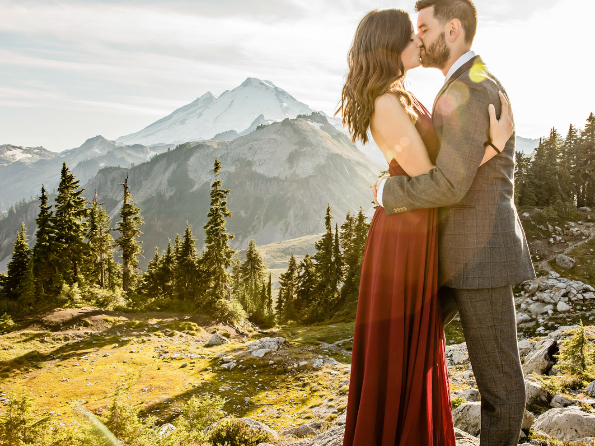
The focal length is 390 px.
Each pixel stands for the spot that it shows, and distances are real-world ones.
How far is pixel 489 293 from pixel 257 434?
1202cm

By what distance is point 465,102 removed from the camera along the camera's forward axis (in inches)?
116

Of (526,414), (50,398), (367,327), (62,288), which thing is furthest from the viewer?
(62,288)

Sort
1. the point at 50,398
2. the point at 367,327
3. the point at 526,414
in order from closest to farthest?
the point at 367,327, the point at 526,414, the point at 50,398

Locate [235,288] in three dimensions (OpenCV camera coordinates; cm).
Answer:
(-1064, 1141, 7001)

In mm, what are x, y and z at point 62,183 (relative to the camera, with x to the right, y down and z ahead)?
(-24928, -4310, 43743)

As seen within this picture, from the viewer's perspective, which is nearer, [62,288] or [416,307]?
[416,307]

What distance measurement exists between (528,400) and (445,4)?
37.3 ft

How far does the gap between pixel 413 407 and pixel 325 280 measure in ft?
176

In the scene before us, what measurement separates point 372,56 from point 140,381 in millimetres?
26418

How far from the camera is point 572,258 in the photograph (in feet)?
113

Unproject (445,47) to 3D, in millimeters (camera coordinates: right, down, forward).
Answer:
(1356, -1607, 3346)

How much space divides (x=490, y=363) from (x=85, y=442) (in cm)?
1135

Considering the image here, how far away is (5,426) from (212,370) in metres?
16.7

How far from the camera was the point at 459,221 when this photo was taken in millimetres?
3209

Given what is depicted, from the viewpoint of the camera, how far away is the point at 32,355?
2898cm

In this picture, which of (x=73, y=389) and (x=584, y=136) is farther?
(x=584, y=136)

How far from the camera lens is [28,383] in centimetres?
2431

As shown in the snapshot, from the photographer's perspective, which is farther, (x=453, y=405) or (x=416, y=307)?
(x=453, y=405)

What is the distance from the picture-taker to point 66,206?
4350cm

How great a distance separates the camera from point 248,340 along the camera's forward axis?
136 feet

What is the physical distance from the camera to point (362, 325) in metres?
3.96

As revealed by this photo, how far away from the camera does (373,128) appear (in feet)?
11.3
